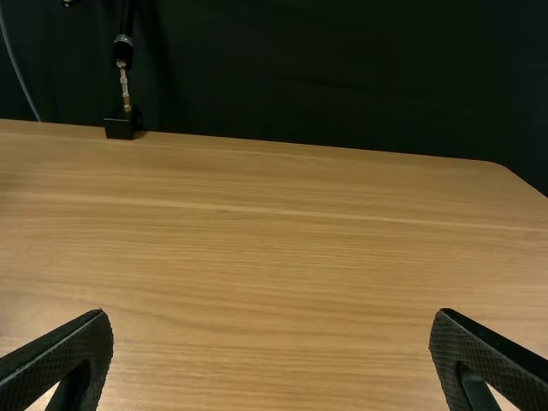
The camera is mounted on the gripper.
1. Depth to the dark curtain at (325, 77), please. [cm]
63.6
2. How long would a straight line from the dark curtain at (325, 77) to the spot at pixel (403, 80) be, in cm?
14.8
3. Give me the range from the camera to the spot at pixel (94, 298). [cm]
28.4
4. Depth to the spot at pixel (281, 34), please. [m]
0.604
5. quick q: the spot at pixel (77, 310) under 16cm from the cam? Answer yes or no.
No
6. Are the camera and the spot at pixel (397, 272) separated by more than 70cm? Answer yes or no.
No
